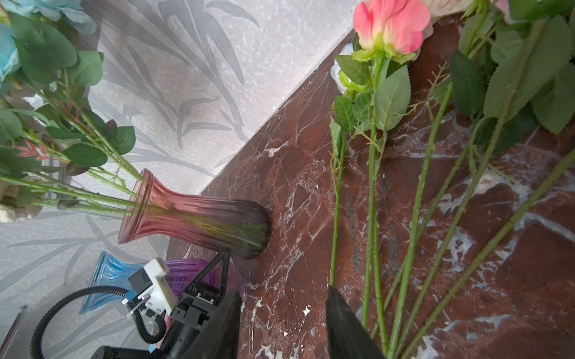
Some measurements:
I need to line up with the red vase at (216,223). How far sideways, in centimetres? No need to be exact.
From here, 11 centimetres to the left.
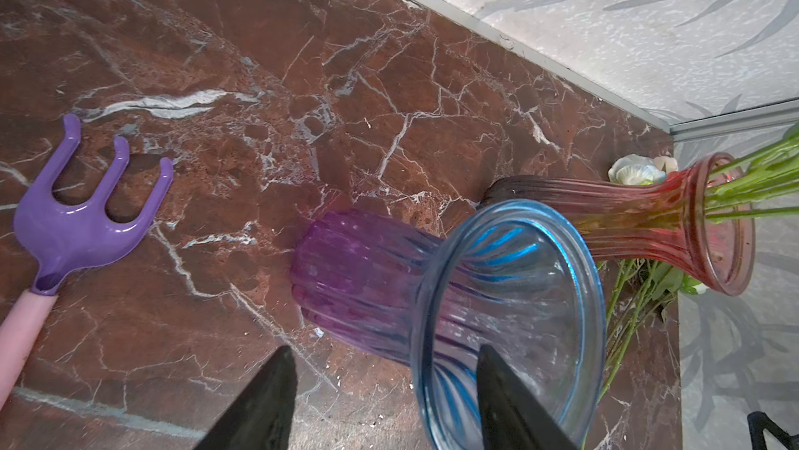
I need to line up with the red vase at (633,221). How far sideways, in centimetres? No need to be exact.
From here, 21 centimetres to the right.
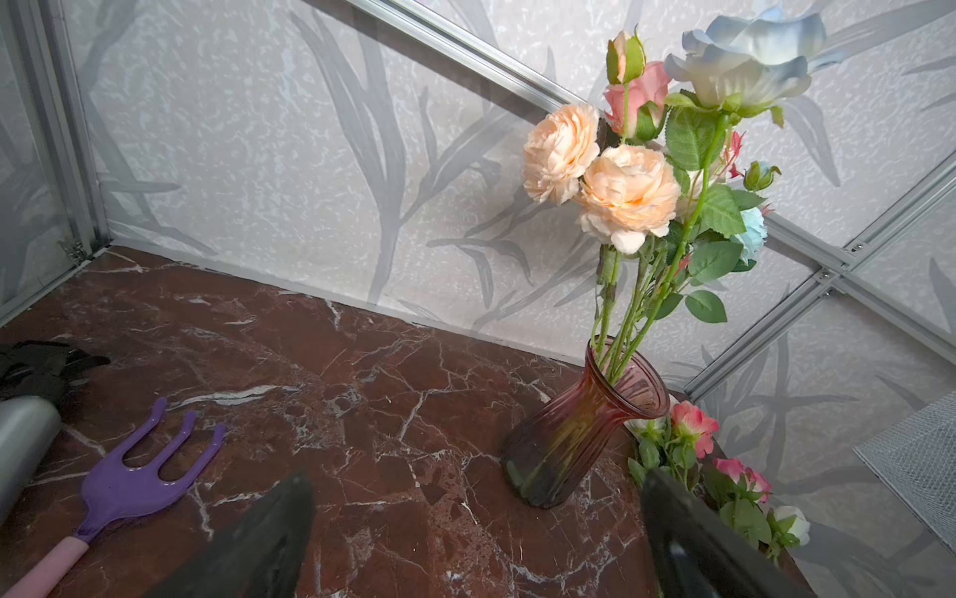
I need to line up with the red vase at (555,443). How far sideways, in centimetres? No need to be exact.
From here, 10 centimetres to the right.
